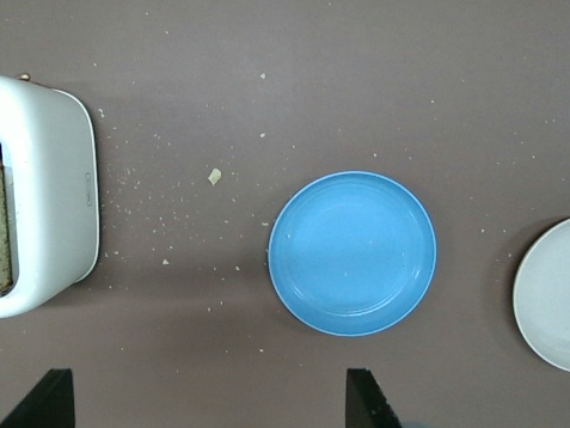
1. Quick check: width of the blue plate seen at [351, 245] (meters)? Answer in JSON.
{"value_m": 0.197}
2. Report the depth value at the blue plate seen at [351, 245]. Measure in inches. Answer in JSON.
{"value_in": 22.2}
